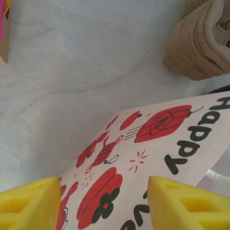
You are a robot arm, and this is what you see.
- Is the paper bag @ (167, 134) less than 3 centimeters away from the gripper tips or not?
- no
